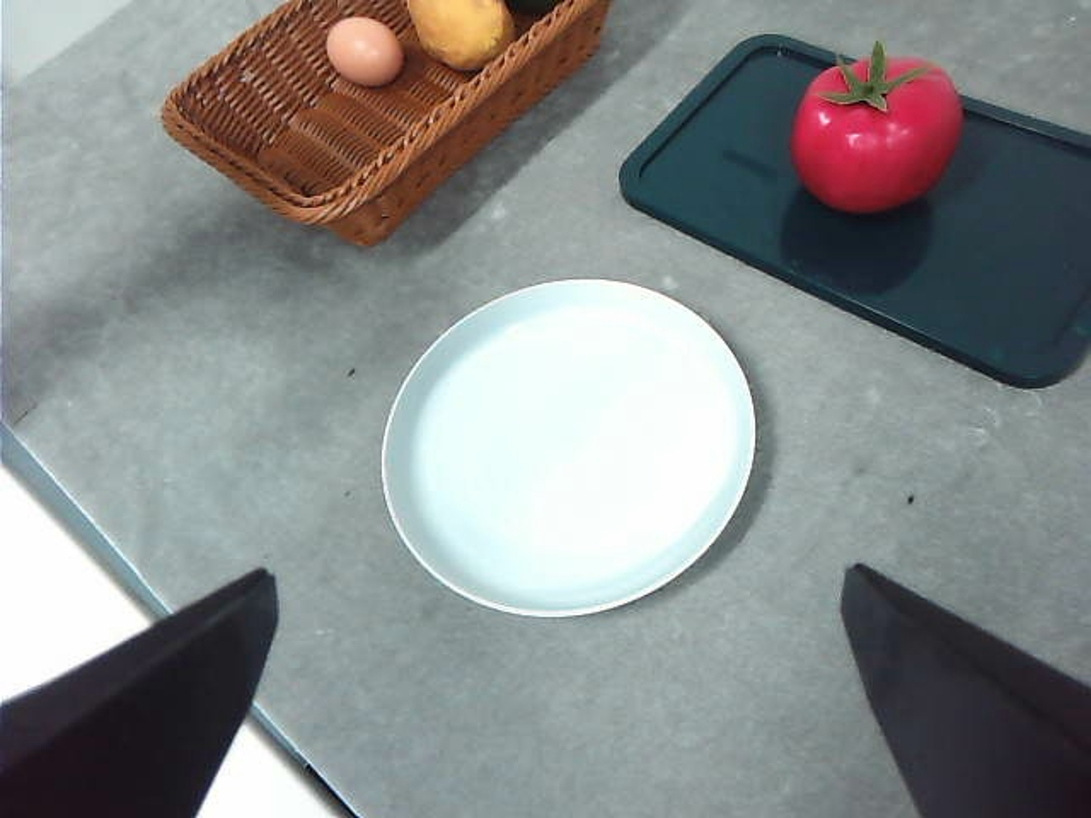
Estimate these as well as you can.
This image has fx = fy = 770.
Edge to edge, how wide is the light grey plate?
18.5 centimeters
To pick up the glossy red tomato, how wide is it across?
7.8 centimeters
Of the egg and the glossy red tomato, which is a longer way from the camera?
The egg
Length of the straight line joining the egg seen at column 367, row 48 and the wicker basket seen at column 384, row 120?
4.5 centimeters
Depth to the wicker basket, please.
53.4 centimeters
